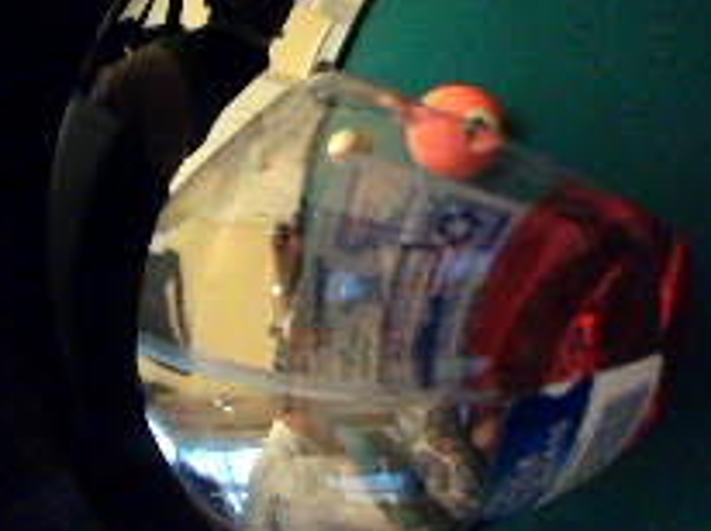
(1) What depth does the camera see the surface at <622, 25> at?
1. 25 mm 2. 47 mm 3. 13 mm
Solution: 2
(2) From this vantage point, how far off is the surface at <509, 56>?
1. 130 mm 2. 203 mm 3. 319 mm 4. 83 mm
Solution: 1
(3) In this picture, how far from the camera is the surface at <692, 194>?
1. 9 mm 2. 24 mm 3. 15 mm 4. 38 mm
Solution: 4
